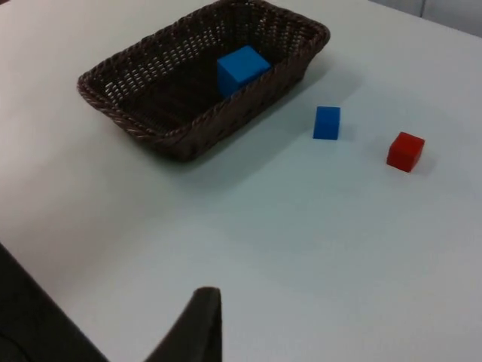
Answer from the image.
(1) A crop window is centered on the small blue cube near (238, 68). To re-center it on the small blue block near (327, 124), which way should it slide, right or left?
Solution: right
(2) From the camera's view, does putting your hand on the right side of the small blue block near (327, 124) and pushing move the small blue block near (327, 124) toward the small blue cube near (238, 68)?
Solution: yes
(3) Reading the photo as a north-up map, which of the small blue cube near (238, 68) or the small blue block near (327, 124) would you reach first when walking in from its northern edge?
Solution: the small blue cube
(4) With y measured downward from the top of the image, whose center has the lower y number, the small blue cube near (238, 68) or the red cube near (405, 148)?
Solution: the small blue cube
